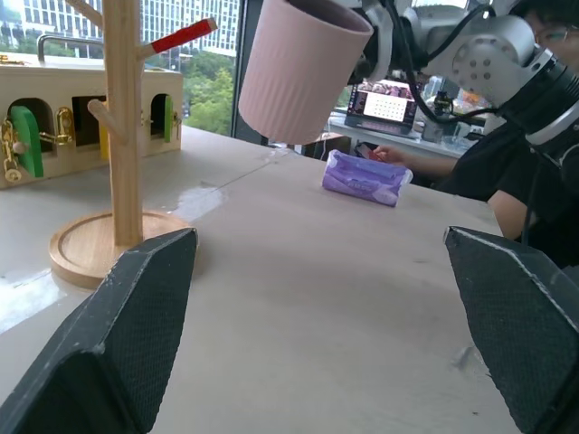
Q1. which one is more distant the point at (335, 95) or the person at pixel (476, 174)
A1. The person at pixel (476, 174).

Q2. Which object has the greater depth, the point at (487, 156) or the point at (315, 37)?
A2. I think the point at (487, 156).

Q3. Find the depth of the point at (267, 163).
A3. 26.7in, roughly.

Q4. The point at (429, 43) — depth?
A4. Somewhere near 12.7in.

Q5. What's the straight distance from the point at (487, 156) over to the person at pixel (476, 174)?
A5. Around 1.8in.

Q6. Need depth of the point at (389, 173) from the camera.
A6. Close to 21.7in.

